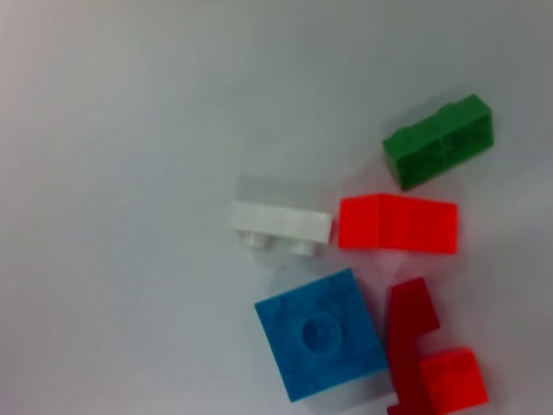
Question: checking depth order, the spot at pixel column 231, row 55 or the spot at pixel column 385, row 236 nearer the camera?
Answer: Should be the spot at pixel column 385, row 236.

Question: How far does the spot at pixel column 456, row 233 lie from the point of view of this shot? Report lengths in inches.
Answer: 7.1 inches, roughly.

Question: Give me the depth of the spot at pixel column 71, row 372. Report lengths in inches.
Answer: I'd estimate 7.6 inches.

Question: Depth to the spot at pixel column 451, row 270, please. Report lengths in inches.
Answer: I'd say 7.3 inches.

